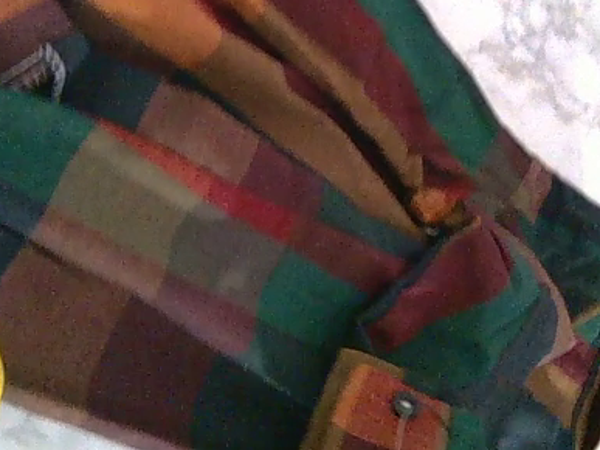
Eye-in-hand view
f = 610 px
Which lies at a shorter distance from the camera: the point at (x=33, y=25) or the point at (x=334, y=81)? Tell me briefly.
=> The point at (x=33, y=25), I think.
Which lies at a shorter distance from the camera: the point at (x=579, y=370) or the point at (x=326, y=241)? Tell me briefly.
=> The point at (x=326, y=241), I think.
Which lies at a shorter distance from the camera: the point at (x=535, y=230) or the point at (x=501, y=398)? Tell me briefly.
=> The point at (x=501, y=398), I think.
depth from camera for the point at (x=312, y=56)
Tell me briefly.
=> Roughly 0.293 m from the viewpoint.
